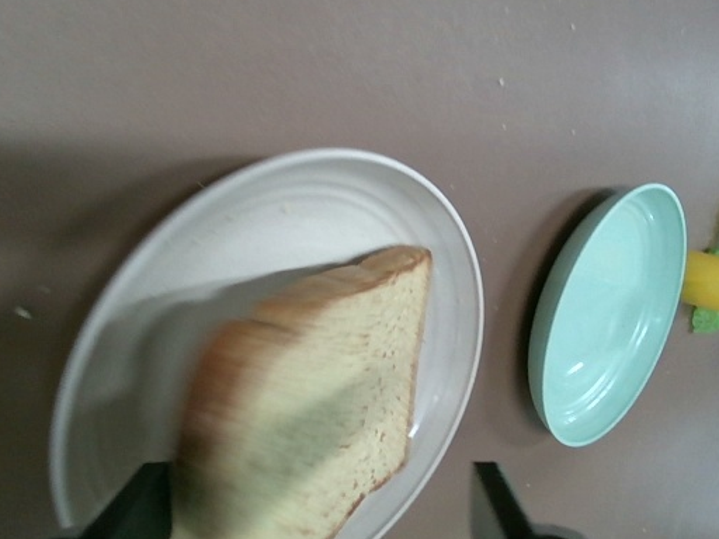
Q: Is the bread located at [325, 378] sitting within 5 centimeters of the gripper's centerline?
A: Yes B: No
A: A
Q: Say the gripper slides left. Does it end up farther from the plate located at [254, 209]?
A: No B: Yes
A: A
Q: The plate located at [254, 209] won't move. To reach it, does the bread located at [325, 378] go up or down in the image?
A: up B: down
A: A
